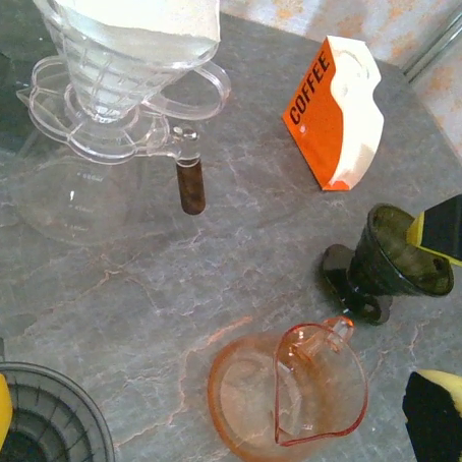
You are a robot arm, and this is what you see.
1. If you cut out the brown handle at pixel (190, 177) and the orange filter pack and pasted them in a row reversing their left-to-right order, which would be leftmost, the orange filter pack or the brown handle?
The orange filter pack
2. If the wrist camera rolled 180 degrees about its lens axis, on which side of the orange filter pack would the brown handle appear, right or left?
Right
